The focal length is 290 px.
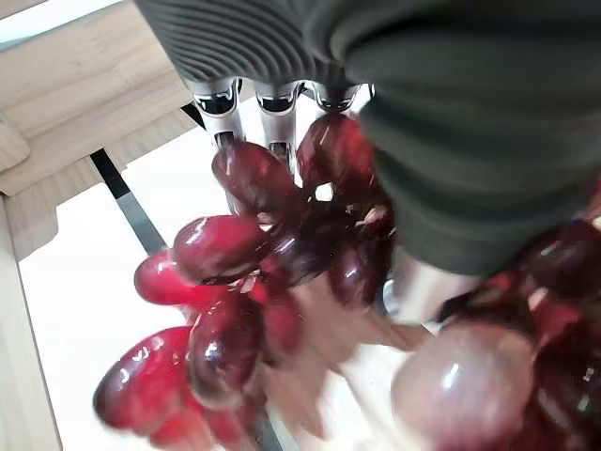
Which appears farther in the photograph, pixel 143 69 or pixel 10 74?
pixel 143 69

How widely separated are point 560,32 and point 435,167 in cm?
2.6

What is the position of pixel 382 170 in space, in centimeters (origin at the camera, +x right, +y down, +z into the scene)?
(1.9, -1.8, 7.4)

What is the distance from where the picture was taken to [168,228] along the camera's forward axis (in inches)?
7.16

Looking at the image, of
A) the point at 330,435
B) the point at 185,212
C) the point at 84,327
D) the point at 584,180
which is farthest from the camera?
the point at 185,212

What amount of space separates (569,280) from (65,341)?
202 mm

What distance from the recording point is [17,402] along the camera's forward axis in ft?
0.40

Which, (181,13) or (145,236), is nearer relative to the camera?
(181,13)

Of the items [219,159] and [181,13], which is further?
[219,159]

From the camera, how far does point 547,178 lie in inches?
2.19

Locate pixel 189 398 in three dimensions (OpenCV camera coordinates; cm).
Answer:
(-4.2, 5.6, 10.7)

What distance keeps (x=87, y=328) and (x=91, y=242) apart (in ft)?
0.19

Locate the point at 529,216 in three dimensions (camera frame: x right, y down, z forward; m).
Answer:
(0.048, -0.006, 0.063)

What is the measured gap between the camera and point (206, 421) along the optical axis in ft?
0.36

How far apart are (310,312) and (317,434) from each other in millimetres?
49

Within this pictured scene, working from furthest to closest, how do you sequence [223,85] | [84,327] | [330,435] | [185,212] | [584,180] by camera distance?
1. [185,212]
2. [84,327]
3. [330,435]
4. [223,85]
5. [584,180]

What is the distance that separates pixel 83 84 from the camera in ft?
0.68

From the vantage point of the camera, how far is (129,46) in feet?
0.68

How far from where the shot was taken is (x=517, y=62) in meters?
0.04

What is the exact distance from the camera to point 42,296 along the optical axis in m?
0.16

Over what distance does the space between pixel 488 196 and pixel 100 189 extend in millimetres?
233

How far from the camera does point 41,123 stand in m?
0.19
